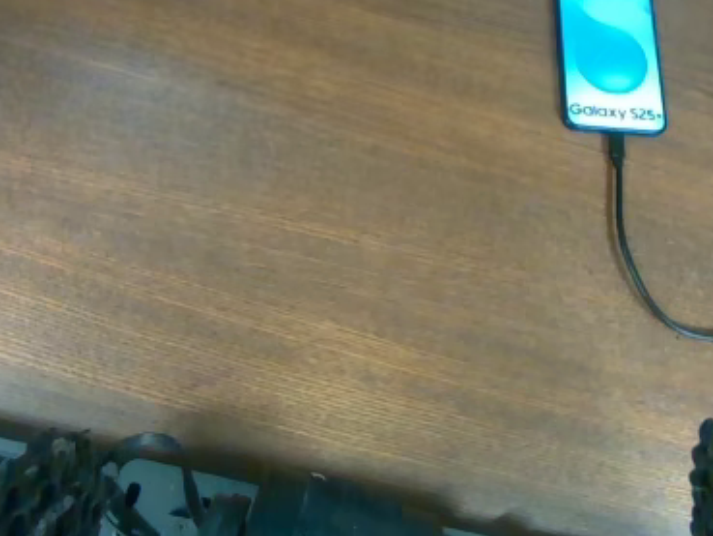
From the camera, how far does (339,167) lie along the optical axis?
403mm

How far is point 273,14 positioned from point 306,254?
16.9cm

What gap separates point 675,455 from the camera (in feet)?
1.244

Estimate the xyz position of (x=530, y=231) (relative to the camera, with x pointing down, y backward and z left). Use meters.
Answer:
(-0.024, -0.405, -0.115)

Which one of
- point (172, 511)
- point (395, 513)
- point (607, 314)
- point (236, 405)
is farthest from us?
point (607, 314)

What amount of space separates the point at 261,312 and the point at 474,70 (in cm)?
22.0

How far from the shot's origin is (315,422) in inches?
14.44

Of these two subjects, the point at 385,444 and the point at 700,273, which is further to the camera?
the point at 700,273

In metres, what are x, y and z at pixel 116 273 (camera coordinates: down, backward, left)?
(0.003, -0.376, 0.138)

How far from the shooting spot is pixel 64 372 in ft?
1.186

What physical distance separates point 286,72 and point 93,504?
35.7 centimetres

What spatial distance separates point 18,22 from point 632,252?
0.425 m

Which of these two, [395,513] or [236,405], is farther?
[236,405]

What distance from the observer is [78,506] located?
93mm

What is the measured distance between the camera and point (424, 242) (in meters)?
0.397

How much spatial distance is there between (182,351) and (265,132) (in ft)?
0.474

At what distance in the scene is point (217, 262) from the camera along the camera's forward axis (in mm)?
383

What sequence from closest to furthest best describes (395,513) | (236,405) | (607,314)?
(395,513), (236,405), (607,314)

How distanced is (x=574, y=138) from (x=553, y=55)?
66mm

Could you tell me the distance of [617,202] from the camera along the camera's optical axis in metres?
0.415

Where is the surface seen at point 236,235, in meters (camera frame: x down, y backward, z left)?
(-0.020, -0.387, 0.072)

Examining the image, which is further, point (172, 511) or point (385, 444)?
point (385, 444)

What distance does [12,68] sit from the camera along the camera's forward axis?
39.9cm
